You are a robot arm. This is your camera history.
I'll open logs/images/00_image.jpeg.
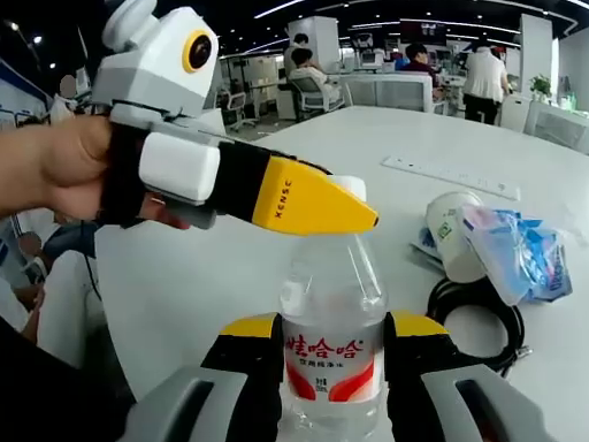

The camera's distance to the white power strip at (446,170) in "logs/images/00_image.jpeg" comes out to seventeen inches.
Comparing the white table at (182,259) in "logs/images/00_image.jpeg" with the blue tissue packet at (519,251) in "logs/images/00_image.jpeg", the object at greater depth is the white table.
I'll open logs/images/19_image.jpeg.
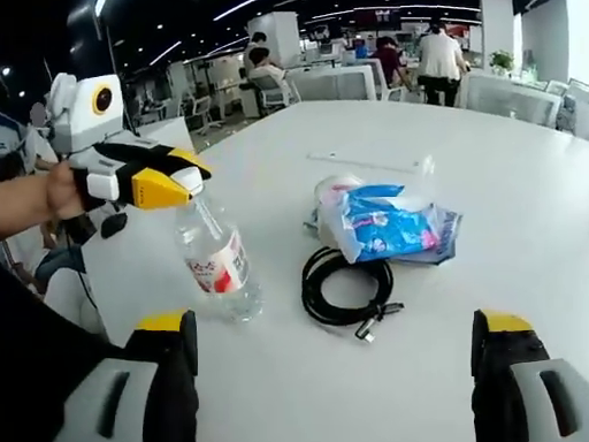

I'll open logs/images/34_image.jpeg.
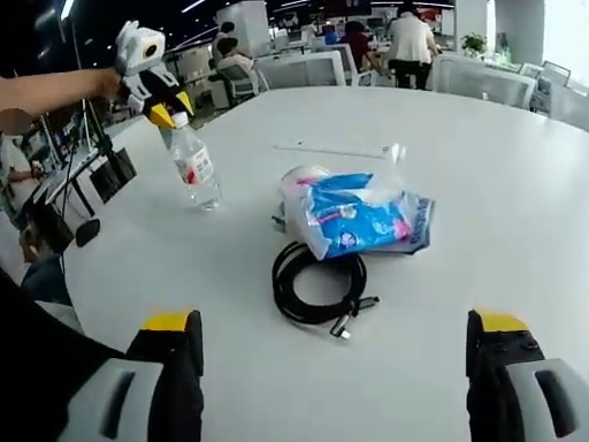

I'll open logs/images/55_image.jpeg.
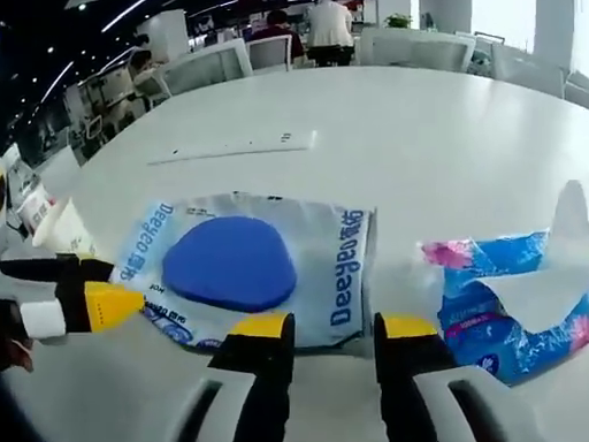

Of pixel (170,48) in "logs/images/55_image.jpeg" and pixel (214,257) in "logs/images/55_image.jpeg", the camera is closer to pixel (214,257) in "logs/images/55_image.jpeg".
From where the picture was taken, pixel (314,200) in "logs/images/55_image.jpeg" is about nine inches away.
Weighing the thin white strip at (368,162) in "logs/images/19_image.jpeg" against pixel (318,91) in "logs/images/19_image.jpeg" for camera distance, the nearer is the thin white strip at (368,162) in "logs/images/19_image.jpeg".
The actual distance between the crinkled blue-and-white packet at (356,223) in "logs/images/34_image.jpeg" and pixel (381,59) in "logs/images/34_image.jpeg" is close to one hundred six inches.
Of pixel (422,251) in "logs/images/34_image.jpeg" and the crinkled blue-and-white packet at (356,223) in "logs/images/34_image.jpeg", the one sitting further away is pixel (422,251) in "logs/images/34_image.jpeg".
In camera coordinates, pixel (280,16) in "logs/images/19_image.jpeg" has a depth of one hundred fifty-four inches.
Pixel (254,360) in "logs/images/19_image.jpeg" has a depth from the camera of nine inches.
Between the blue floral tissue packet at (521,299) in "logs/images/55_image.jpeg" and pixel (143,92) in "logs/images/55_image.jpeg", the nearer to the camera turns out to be the blue floral tissue packet at (521,299) in "logs/images/55_image.jpeg".
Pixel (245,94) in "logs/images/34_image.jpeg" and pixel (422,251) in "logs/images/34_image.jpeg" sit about one hundred twenty-six inches from each other.
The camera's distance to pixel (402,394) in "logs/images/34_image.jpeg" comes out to seven inches.
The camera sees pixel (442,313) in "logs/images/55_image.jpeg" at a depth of four inches.
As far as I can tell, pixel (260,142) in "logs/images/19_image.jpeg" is thirty inches from the camera.
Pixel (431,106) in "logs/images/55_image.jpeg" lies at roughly fourteen inches from the camera.
